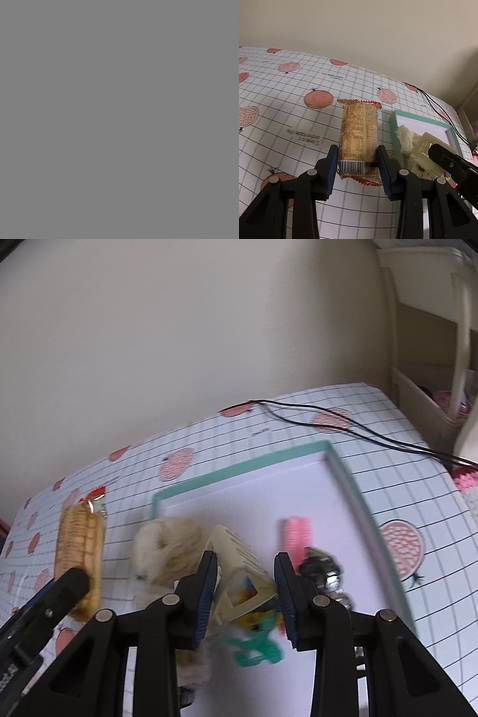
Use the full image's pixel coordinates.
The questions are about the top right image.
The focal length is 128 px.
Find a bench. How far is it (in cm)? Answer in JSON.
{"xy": [263, 97], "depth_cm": 24.9}
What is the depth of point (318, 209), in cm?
14.9
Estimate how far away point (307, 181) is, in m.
0.069
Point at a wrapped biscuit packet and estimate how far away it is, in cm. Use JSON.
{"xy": [358, 131], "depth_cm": 12.0}
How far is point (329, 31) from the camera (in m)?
0.391
